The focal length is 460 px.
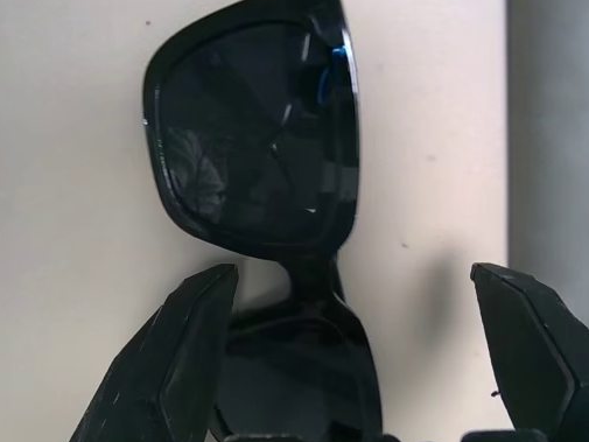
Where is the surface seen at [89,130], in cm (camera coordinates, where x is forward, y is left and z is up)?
(11.9, 5.2, 2.3)

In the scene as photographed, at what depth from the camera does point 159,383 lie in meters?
0.077

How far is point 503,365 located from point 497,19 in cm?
10.3

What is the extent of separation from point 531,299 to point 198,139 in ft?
0.286

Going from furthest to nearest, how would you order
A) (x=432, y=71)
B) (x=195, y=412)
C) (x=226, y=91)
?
1. (x=432, y=71)
2. (x=226, y=91)
3. (x=195, y=412)

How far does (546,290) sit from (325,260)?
57 mm

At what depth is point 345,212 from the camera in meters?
0.121

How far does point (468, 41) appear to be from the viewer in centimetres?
14.0

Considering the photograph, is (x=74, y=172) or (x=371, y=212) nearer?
(x=74, y=172)

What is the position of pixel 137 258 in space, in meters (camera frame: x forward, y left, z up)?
(0.130, 0.044, -0.011)

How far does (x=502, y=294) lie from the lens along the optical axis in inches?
4.13

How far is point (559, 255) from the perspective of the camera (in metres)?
0.147

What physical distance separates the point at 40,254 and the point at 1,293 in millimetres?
15

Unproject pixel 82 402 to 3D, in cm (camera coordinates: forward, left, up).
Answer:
(13.6, 6.4, -5.5)

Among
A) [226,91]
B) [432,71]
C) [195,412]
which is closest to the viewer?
[195,412]

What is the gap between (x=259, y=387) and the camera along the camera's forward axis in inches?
5.47

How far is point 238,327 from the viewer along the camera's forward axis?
134 millimetres

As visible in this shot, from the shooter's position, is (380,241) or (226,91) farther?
(380,241)

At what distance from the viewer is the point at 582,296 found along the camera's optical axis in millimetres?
150

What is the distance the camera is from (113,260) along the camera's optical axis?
0.422 ft

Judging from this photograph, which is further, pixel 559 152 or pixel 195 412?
pixel 559 152

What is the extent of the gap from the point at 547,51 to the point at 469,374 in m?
0.117

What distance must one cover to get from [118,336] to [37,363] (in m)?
0.023
